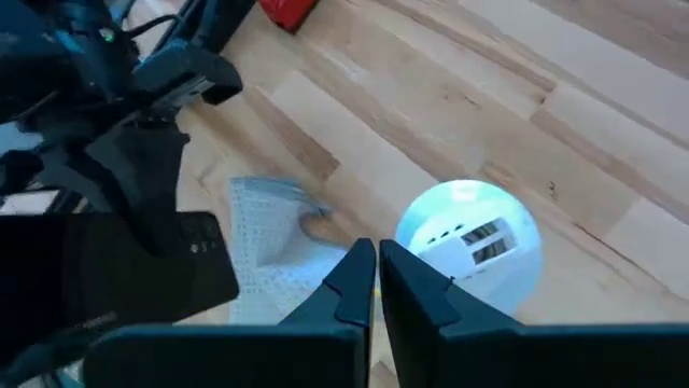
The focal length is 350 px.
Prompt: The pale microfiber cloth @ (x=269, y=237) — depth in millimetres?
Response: 301 millimetres.

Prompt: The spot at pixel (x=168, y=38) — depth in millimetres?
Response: 447 millimetres.

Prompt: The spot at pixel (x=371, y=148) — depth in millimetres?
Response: 349 millimetres.

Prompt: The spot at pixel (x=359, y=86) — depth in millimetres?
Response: 361 millimetres.

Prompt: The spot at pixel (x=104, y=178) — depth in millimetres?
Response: 215 millimetres.

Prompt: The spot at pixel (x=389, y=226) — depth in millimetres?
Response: 334 millimetres.

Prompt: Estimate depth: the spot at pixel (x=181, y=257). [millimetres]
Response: 235 millimetres.

